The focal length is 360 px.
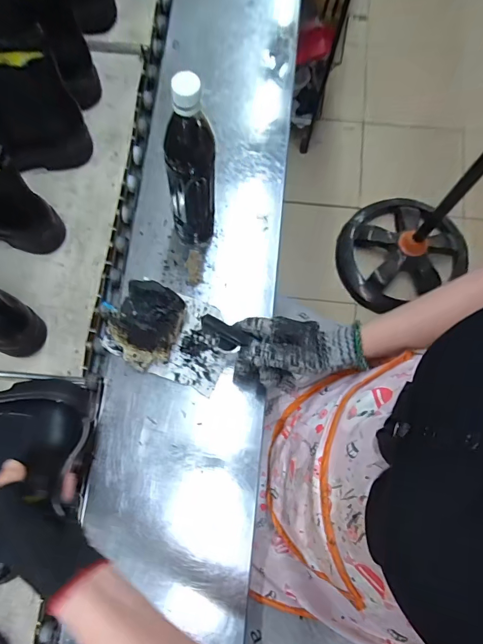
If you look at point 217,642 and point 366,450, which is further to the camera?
point 217,642

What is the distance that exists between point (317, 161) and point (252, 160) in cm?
109.2

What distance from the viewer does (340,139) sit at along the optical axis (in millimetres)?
1660

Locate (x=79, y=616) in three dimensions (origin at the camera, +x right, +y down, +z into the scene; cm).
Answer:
(-11.9, 21.7, 21.6)

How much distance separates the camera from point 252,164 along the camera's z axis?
0.662 m

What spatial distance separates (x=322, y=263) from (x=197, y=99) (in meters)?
1.076

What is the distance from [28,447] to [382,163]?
177.5 cm

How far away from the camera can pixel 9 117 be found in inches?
23.62

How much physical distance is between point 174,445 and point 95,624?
260 millimetres

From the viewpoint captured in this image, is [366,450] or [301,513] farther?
[301,513]

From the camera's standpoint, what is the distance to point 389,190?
5.846 feet

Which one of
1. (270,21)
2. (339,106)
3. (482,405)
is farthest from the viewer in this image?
(339,106)

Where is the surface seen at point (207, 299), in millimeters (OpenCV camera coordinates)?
(-54, -23, 560)

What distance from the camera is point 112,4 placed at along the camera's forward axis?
80.0 cm

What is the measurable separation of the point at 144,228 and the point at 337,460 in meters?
0.445

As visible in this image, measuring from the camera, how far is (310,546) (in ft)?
1.169

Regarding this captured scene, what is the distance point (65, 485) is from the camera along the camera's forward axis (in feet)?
1.011

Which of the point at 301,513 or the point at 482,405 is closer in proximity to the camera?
the point at 482,405

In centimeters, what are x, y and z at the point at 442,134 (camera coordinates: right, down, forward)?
(75.2, -66.9, 167.5)

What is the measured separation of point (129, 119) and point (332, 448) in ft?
2.152

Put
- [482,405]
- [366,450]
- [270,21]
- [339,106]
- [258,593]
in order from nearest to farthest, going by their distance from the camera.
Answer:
[482,405]
[366,450]
[258,593]
[270,21]
[339,106]

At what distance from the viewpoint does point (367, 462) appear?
1.079 feet

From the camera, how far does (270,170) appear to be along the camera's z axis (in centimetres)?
65.6
